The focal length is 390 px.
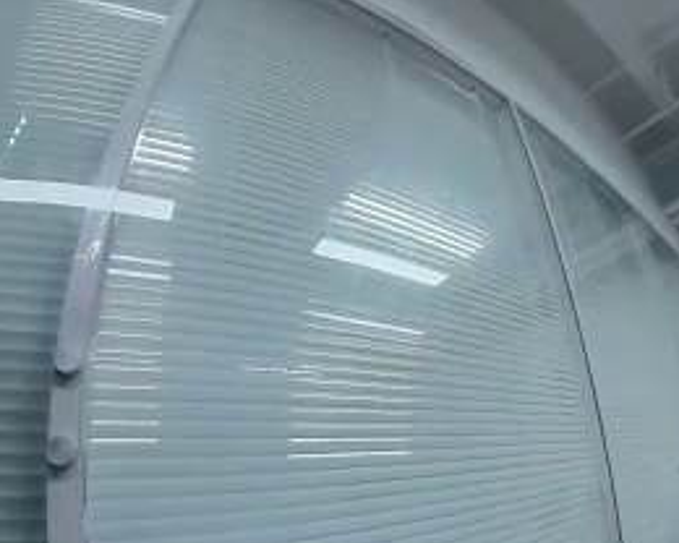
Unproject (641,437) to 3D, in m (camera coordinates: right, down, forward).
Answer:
(0.913, 0.448, 0.902)

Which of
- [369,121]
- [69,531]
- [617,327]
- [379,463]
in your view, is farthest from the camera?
[617,327]

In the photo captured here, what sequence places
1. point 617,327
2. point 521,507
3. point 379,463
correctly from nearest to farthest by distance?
point 379,463
point 521,507
point 617,327

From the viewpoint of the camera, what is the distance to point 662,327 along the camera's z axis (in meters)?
1.393

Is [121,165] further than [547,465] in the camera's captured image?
No

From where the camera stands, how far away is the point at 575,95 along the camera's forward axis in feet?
7.188

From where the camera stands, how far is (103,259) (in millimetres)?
492

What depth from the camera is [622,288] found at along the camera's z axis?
50.59 inches

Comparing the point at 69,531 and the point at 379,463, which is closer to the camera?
the point at 69,531

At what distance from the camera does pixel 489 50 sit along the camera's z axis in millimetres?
1623

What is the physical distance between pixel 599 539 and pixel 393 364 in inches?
26.56

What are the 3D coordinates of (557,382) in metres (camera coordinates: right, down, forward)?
(0.508, 0.236, 0.807)

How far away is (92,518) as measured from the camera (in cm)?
34.2

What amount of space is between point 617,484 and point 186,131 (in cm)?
120.5

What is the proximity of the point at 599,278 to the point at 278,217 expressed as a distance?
1104 millimetres

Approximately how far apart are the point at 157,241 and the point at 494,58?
5.252 ft

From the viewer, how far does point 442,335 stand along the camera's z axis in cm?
70.2

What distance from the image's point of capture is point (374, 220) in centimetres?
76.8

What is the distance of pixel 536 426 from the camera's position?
0.706 metres

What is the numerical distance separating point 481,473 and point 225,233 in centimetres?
57.1

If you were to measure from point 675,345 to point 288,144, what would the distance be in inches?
71.45

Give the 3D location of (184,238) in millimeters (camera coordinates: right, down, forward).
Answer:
(-214, -51, 568)

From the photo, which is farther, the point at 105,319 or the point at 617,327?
the point at 617,327
